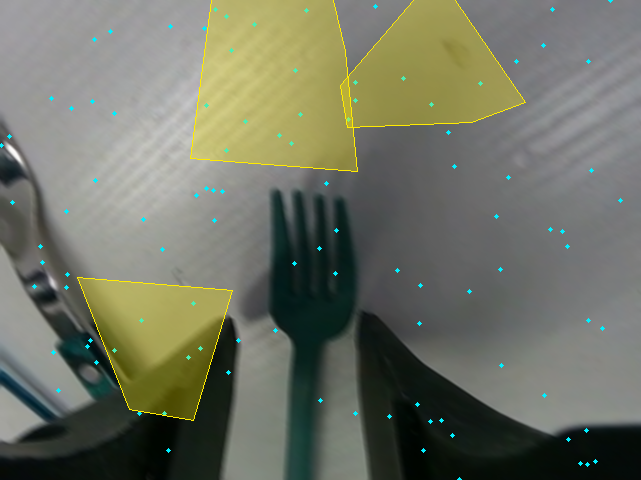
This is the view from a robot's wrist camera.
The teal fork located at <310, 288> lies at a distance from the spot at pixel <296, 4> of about 0.067 m.
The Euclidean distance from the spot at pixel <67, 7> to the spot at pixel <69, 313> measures 0.081 m.
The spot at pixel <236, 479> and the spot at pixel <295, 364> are 0.058 m apart.
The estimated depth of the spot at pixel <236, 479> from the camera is 0.183 m.
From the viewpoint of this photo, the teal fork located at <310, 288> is 0.144 m away.
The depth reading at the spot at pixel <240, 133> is 0.131 m.
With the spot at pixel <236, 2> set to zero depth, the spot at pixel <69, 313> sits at 0.038 m.
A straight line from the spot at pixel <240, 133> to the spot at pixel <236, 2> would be 0.028 m long.
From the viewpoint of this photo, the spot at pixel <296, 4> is 0.117 m away.
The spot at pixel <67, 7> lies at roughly 0.126 m from the camera.
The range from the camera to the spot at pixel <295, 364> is 0.154 m.
